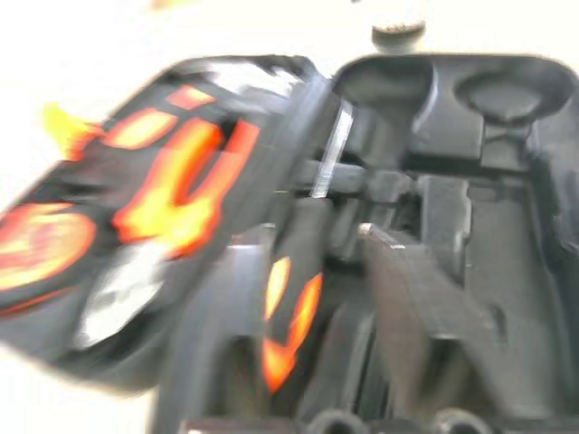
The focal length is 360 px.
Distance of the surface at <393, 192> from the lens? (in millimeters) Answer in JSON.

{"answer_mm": 161}

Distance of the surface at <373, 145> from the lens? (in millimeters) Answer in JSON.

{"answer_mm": 199}

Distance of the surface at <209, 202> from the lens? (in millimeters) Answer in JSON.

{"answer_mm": 170}

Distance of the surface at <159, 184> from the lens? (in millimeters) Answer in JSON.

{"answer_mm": 181}

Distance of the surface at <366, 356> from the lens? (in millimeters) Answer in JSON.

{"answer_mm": 126}

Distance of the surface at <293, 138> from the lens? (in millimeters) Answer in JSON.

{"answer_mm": 191}

